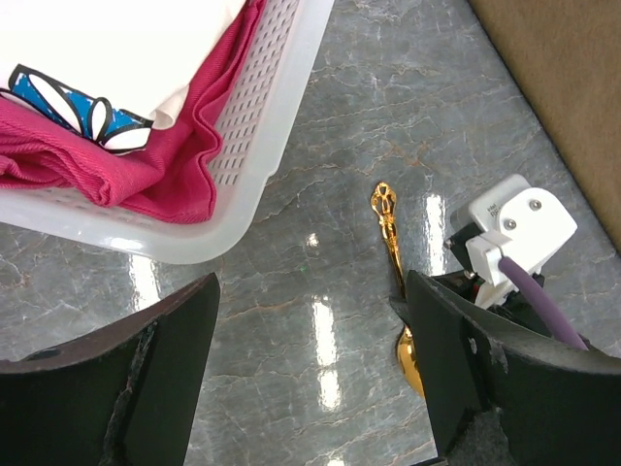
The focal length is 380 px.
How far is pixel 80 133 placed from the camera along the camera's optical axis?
200 mm

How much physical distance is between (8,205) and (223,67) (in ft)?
0.55

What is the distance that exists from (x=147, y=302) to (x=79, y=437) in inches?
9.62

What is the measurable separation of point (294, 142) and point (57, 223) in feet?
0.62

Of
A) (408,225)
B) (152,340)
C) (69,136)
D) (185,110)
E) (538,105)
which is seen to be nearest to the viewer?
(152,340)

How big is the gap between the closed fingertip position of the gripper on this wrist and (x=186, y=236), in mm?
89

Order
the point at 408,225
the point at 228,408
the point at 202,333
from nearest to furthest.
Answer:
the point at 202,333 → the point at 228,408 → the point at 408,225

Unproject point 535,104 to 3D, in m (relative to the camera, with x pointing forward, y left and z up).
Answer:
(0.388, -0.227, 0.135)

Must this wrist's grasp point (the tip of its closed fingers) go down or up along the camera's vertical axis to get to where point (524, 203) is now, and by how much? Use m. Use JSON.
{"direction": "up", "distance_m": 0.034}

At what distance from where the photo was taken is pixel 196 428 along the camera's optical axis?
1.007 ft

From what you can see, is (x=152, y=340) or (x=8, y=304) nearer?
(x=152, y=340)

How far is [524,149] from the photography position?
392 millimetres

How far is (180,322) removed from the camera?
10.7 cm

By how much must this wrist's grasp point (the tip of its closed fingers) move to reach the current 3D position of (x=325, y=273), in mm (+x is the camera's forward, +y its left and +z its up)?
(184, -10, -15)

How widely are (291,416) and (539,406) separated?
305mm

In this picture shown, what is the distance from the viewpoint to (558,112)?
39.6 centimetres

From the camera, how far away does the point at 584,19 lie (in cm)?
40.3

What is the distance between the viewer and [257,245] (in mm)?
314

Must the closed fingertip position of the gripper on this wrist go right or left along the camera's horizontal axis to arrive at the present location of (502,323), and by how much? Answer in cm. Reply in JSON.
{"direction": "right", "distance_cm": 4.8}

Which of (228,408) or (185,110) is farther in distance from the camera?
(228,408)

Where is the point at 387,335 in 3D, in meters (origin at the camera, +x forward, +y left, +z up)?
(0.355, -0.068, -0.095)

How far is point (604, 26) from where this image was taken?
0.41 m

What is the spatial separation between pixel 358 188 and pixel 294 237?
72 mm

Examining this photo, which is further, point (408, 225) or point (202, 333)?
point (408, 225)

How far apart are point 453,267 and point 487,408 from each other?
31.0 centimetres

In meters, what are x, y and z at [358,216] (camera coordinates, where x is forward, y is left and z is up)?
(0.340, -0.038, 0.017)

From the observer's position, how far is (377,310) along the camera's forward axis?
0.35 metres
